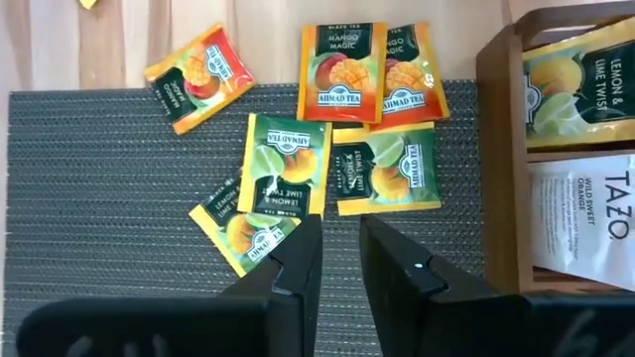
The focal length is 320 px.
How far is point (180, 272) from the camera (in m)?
0.261
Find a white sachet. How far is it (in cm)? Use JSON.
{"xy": [582, 198], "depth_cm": 18.1}
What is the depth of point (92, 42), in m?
0.275
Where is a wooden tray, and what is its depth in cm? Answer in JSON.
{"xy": [539, 29], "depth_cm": 18.9}
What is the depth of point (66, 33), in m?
0.278
